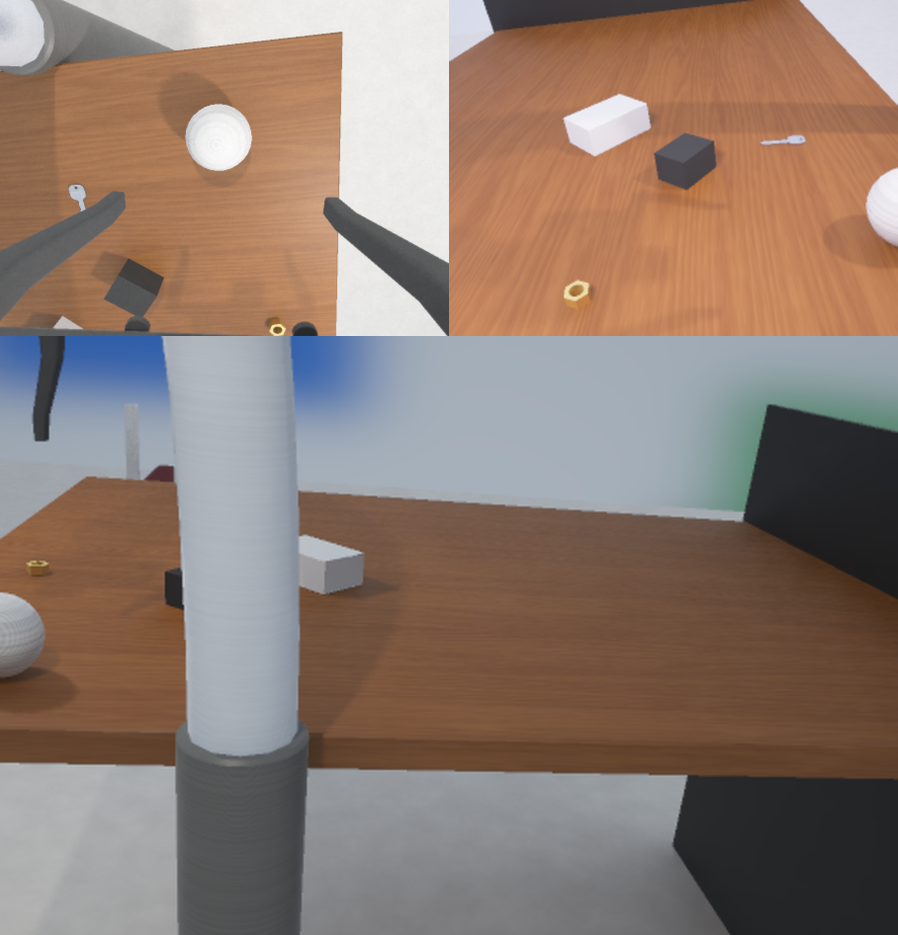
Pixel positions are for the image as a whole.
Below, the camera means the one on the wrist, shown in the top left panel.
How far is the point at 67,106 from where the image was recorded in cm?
32.3

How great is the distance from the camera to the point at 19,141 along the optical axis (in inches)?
13.31

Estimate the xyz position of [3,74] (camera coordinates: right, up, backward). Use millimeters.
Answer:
(-246, 104, -316)

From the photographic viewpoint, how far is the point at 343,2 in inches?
35.66

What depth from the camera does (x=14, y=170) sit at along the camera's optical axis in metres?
0.349

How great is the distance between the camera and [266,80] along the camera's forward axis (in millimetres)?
306

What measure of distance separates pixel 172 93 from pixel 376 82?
2.923ft

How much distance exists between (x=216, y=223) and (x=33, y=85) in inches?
10.35

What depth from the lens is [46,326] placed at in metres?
0.422

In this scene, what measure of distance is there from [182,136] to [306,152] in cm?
14.1

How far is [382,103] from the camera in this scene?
992mm

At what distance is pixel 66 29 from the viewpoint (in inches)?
11.98

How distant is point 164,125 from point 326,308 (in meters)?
0.318

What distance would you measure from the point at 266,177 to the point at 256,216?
2.06 inches

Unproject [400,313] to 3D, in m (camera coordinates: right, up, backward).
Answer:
(0.749, -0.622, -1.244)

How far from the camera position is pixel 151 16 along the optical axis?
94.0cm

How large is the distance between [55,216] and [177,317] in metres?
0.213

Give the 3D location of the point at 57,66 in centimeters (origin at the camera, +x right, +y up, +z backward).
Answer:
(-18.2, 11.0, -31.1)
